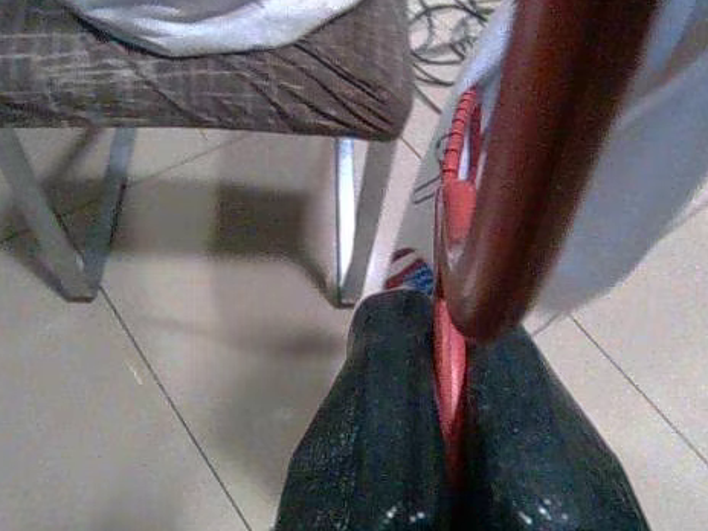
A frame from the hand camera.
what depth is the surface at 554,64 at approximately 0.049 m
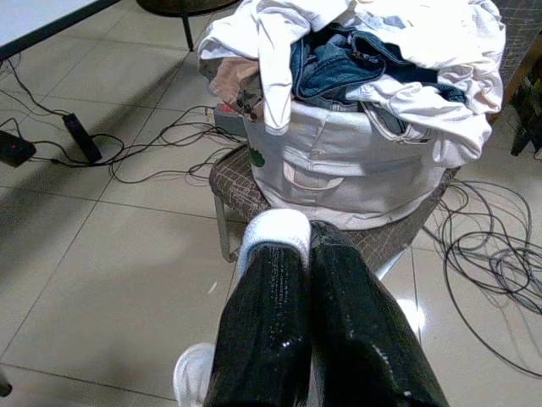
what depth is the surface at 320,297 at approximately 0.071 m
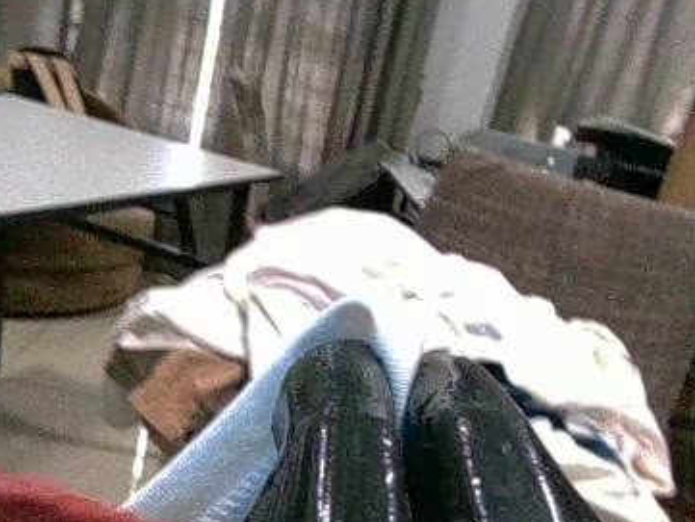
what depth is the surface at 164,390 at approximately 0.530 m
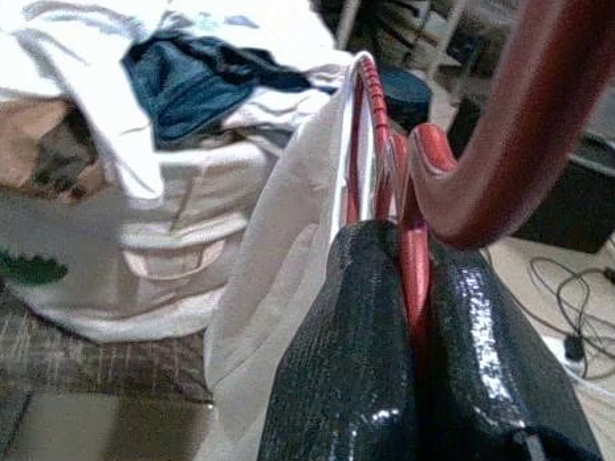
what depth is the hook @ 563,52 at approximately 0.044 m
